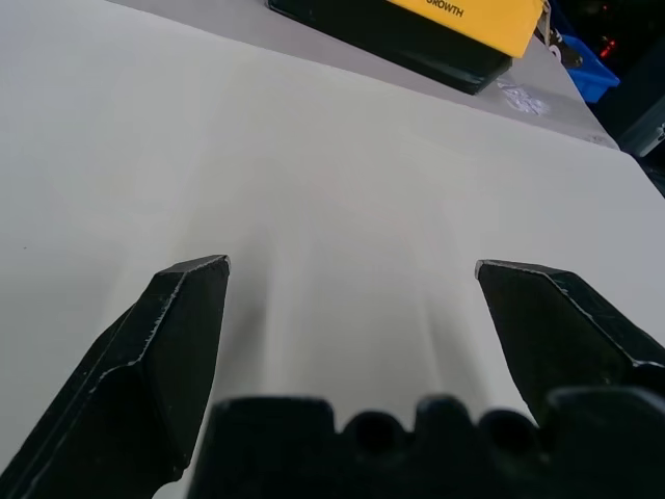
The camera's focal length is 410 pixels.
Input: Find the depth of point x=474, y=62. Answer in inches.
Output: 10.9in
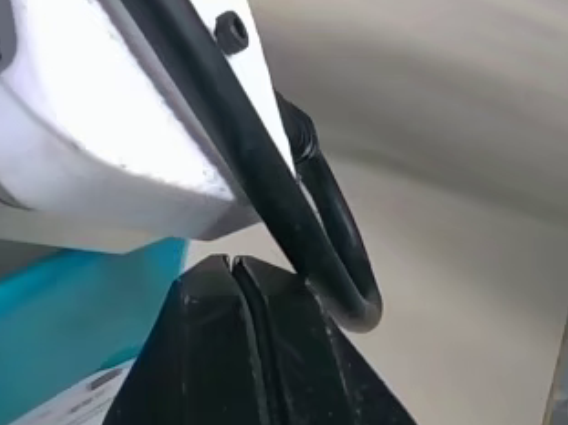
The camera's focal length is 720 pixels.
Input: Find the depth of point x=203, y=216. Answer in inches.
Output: 3.3in
